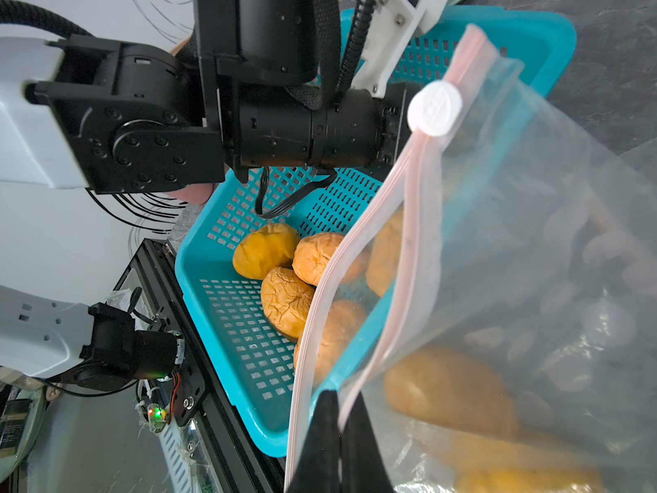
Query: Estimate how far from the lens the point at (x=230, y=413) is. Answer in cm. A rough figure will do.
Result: 36 cm
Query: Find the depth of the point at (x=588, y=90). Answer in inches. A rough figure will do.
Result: 10 in
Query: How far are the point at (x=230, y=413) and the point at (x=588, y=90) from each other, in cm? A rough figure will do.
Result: 51 cm
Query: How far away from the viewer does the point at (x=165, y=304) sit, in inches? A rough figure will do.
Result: 20 in
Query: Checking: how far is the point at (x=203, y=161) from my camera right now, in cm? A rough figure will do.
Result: 16 cm
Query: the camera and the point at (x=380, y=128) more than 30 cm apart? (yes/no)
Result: no
